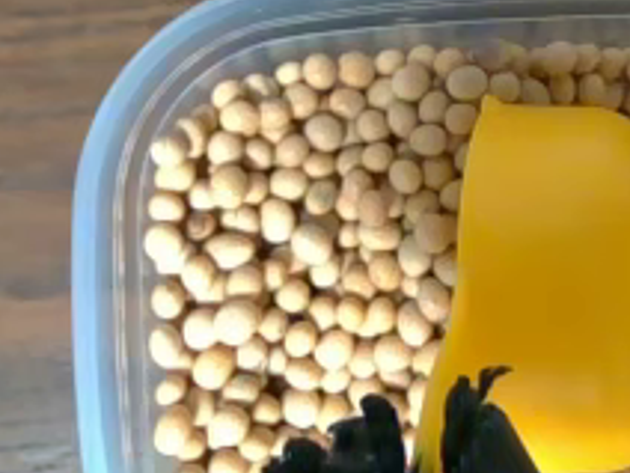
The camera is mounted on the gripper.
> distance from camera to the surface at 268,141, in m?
0.177 metres
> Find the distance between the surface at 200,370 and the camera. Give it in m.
0.173 metres
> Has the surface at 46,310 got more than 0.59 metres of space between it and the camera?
no
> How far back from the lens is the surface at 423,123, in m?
0.179 metres
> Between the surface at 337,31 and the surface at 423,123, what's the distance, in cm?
2.4 centimetres
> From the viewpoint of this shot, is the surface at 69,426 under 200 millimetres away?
no
